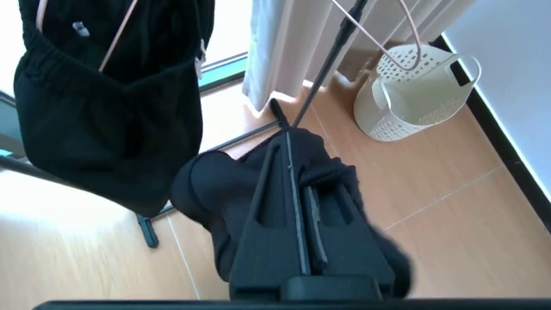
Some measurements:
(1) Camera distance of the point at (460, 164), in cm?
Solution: 146.6 centimetres
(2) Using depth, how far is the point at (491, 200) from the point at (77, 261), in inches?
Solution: 77.0 inches
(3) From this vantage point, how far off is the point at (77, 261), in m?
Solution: 1.152 metres
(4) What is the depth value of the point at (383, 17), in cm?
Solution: 105.0 centimetres
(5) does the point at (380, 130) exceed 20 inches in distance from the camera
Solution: Yes
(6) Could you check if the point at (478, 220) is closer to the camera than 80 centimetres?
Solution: No
